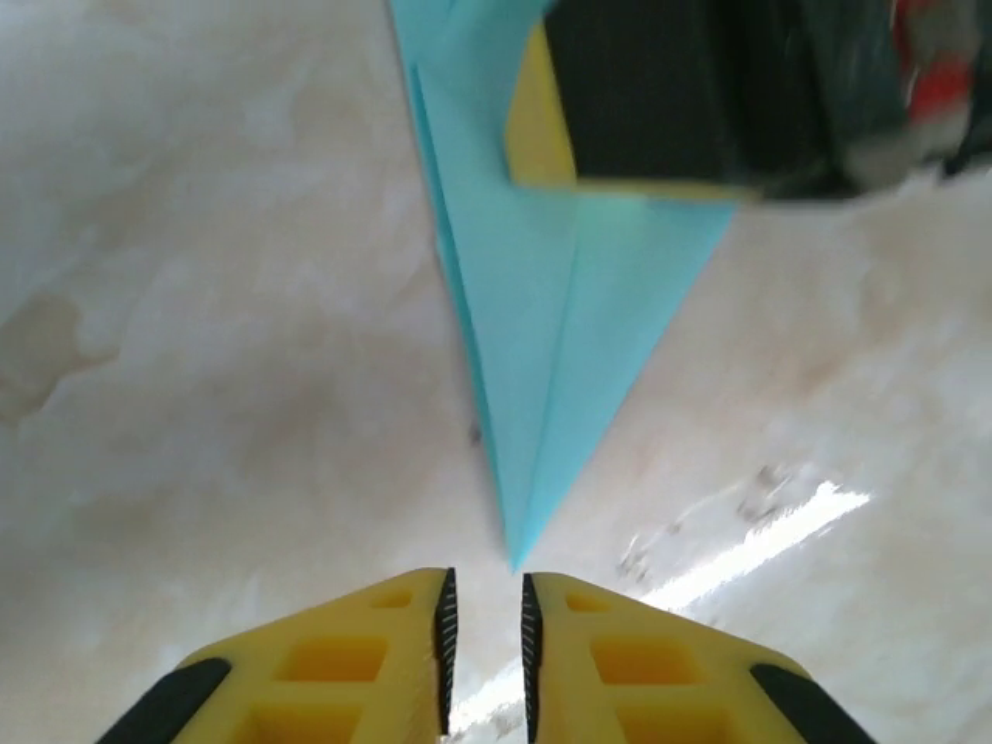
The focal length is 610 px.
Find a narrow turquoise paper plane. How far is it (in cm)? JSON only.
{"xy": [569, 282], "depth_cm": 16.9}
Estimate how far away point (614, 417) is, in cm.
16.9
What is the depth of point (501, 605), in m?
0.17
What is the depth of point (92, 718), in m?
0.17
